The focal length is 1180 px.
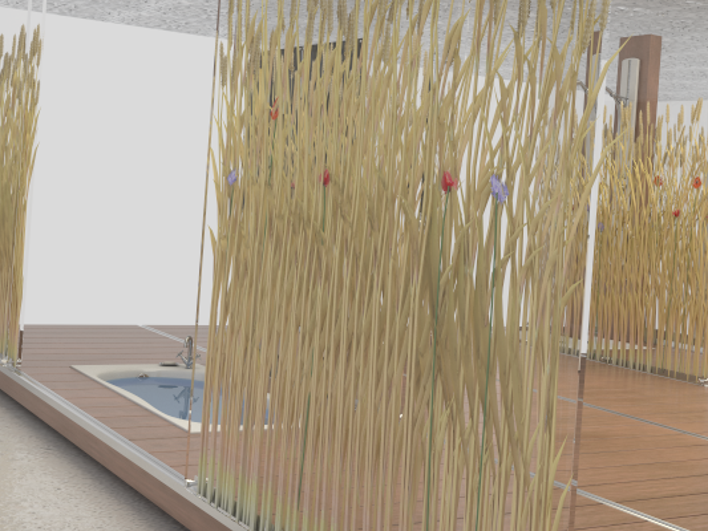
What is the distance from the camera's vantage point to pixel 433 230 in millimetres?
2593

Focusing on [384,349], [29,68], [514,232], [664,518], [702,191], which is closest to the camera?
[514,232]

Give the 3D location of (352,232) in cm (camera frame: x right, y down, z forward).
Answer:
(0, -8, 292)

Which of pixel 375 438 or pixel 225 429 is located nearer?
pixel 375 438

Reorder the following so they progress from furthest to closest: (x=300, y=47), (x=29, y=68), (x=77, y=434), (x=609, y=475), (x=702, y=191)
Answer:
(x=702, y=191) → (x=29, y=68) → (x=77, y=434) → (x=609, y=475) → (x=300, y=47)

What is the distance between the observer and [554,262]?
222cm

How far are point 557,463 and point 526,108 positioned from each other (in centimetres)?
70

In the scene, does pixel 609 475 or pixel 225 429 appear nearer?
pixel 225 429

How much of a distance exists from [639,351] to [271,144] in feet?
15.1

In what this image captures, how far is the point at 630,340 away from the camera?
7447 millimetres

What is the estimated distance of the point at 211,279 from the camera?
12.1 feet

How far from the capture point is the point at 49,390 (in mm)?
5483

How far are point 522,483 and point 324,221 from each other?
102 centimetres

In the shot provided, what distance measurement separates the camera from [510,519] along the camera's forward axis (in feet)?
7.60

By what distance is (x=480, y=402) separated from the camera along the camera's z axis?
2.42 meters

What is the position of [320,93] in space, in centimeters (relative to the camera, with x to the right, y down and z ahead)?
(-9, -45, 309)

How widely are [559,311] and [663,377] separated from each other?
5.21m

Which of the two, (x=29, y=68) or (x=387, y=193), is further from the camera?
(x=29, y=68)

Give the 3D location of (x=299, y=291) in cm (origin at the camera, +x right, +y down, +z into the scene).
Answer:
(-14, 7, 316)

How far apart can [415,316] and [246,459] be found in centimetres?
99

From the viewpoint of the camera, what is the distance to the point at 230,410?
3.53 meters

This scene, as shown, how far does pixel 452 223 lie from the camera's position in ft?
8.30

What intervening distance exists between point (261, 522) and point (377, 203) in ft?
3.42
